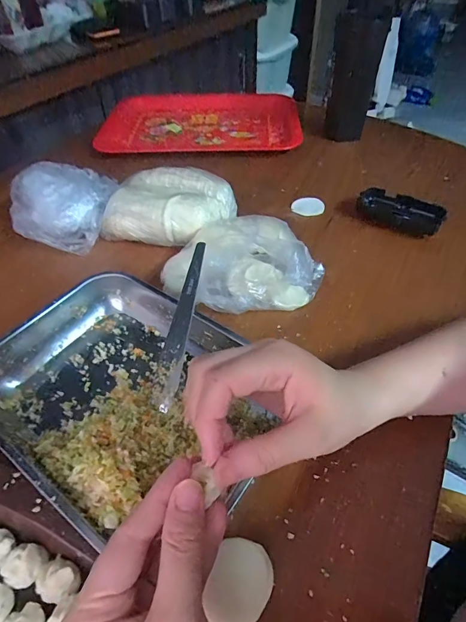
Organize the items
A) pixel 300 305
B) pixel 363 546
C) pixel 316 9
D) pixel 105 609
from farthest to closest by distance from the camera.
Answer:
pixel 316 9 > pixel 300 305 > pixel 363 546 > pixel 105 609

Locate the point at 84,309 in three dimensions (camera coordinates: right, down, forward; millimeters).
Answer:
(-157, -2, 398)

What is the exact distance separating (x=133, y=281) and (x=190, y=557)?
0.28 m

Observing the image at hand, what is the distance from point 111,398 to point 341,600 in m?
0.23

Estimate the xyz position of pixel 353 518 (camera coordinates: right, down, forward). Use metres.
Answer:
(0.088, 0.152, 0.276)

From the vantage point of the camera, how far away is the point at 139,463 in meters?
0.27

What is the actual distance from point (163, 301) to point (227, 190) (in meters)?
0.21

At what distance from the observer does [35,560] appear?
0.824 feet

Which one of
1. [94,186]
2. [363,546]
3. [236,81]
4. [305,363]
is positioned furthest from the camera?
[236,81]

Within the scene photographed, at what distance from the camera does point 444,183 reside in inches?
25.93

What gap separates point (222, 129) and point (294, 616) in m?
0.78

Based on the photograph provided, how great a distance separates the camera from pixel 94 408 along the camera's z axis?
33.8 cm

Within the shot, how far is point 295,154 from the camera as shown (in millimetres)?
648

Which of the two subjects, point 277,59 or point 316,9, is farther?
point 277,59

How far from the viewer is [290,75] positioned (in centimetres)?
179.8

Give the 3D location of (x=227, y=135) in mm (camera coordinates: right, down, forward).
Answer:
(-11, -351, 753)

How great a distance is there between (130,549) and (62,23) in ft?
3.68

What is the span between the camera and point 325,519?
0.907 ft

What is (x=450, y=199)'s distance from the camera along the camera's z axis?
0.68 meters

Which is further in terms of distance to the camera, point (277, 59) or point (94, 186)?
point (277, 59)

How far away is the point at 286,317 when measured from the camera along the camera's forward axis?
40.6 cm

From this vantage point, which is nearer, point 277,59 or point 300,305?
point 300,305

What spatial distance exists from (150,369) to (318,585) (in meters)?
0.22
